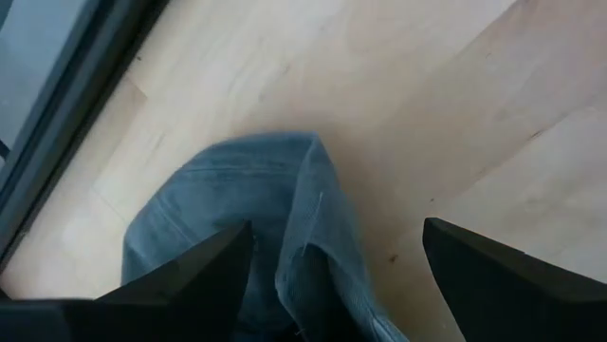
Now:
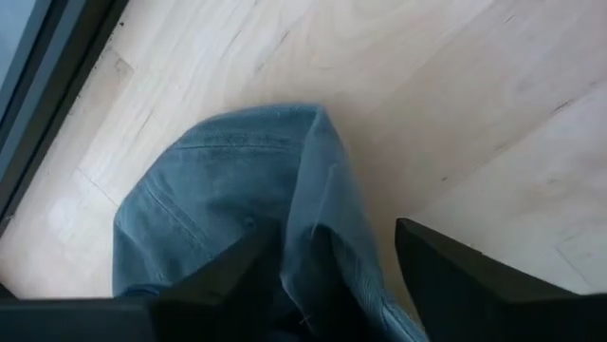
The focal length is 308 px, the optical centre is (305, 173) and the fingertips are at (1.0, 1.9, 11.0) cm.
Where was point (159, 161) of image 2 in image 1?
[170, 182]
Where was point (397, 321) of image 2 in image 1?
[386, 332]
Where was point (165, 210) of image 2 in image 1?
[173, 227]
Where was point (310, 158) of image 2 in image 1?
[308, 181]
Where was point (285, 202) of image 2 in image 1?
[283, 220]
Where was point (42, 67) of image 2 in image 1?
[66, 97]
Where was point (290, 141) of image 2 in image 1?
[289, 164]
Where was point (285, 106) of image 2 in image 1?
[284, 134]
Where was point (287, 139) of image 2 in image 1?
[286, 162]
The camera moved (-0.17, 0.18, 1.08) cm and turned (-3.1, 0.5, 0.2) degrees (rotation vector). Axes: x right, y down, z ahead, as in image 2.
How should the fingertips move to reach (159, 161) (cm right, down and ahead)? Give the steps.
Match in image 1: (170, 182)
Lens distortion: small
With the camera's turn undone = (170, 182) rotated by (3.1, -0.5, -0.2) degrees = (167, 166)
Parallax in x = 167 - 159 = 8 px, too small to triangulate
Estimated depth ~ 14.2 cm
Right of the camera = (x - centre x) * depth / focal length = (159 - 305) * 14.2 / 308 = -6.7 cm
Down from the camera = (y - centre y) * depth / focal length = (161 - 173) * 14.2 / 308 = -0.6 cm
From the fingertips = (right, down, depth) - fingertips = (-6.7, -0.6, 14.2) - (1.0, 1.9, 11.0) = (-7.7, -2.5, 3.2) cm
Between the fingers? no
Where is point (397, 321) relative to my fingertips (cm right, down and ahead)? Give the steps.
Match in image 1: (386, 332)
Lens distortion: small
With the camera's turn undone = (386, 332) rotated by (3.1, -0.5, -0.2) degrees = (382, 311)
Parallax in x = 382 - 397 = -15 px
Pixels from centre = 382 - 305 = 77 px
Depth = (focal length * move right - pixels from centre * move ahead) / parallax = (308 * (-0.17) - 77 * 1.08) / (-15) = (-52.36 - 83.16) / (-15) = -135.52 / (-15) = 9.0 cm
Right of the camera = (x - centre x) * depth / focal length = (397 - 305) * 9.0 / 308 = 2.7 cm
Down from the camera = (y - centre y) * depth / focal length = (321 - 173) * 9.0 / 308 = 4.3 cm
From the fingertips = (right, down, depth) - fingertips = (2.7, 4.3, 9.0) - (1.0, 1.9, 11.0) = (1.7, 2.4, -2.0) cm
Between the fingers? maybe
